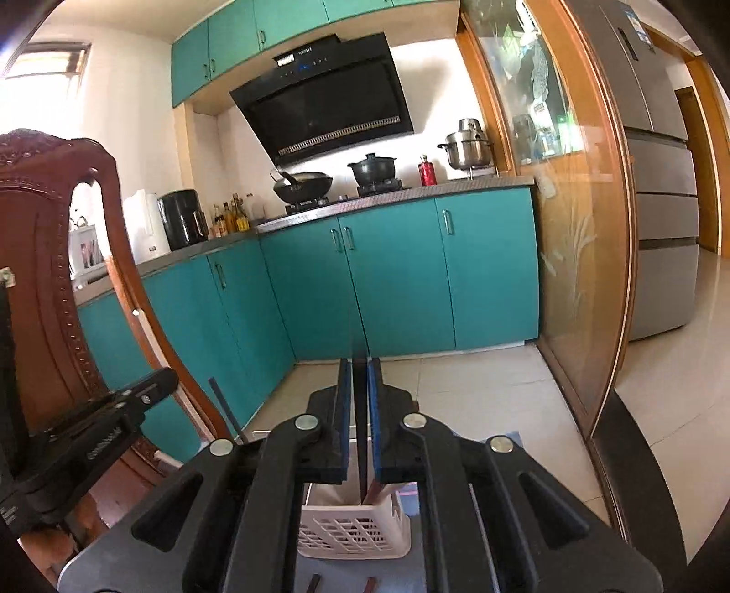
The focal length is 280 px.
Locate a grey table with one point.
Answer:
(410, 579)

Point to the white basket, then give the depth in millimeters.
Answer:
(351, 534), 189 millimeters

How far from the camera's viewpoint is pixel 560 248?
0.839 m

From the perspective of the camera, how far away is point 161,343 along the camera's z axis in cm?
30.7

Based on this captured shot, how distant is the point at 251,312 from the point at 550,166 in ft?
4.491

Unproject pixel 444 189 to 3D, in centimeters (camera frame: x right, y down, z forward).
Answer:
(33.6, -43.0, 104.2)

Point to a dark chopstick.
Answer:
(360, 438)

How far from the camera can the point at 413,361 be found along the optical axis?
1.331 meters

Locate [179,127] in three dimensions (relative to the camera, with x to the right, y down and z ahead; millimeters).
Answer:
(-1122, -1048, 1235)

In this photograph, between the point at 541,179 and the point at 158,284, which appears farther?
the point at 541,179

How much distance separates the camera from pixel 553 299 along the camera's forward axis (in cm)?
96.7

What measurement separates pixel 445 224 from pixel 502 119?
0.732 metres

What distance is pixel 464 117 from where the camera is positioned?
1.319 meters

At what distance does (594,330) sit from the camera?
62.4 centimetres

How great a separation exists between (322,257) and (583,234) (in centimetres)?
105.7

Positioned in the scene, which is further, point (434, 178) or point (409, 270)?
point (434, 178)

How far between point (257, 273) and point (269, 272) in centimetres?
9.5

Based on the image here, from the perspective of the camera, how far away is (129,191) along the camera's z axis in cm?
97.4

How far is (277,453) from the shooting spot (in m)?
0.065

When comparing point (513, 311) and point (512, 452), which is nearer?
point (512, 452)
